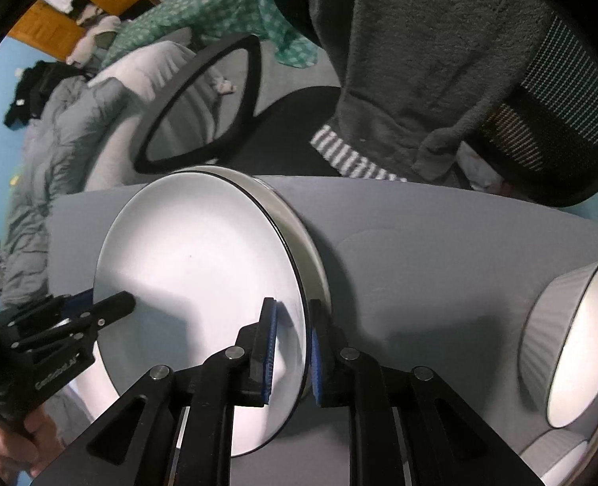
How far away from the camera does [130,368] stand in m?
0.12

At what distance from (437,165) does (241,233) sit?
0.27 m

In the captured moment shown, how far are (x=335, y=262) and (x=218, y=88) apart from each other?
1.05 meters

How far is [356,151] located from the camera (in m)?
0.31

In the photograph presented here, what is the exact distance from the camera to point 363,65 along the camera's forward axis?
0.23 meters

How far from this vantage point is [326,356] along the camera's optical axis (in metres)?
0.08

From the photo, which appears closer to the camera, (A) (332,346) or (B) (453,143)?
(A) (332,346)

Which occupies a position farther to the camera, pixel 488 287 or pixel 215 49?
pixel 215 49

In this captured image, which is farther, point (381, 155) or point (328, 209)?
point (381, 155)

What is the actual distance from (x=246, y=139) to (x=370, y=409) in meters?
0.41

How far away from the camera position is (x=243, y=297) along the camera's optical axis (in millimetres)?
129

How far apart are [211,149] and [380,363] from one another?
39.7cm

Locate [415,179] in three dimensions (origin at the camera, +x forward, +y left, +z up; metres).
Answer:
(0.277, -0.148, 0.080)

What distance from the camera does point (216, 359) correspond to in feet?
0.23

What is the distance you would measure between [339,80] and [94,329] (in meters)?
0.37

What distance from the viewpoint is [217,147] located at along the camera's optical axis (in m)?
0.38

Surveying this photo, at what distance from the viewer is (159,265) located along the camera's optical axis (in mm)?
142

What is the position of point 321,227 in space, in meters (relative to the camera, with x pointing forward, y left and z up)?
(0.139, -0.013, 0.009)

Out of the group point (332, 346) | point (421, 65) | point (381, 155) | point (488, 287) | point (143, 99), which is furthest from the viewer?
point (143, 99)

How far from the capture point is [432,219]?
12.4 cm

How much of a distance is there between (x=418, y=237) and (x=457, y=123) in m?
0.18

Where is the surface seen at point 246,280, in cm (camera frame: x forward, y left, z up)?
(12.8, 2.8, -2.0)

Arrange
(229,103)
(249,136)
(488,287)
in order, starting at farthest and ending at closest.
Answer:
(229,103) → (249,136) → (488,287)
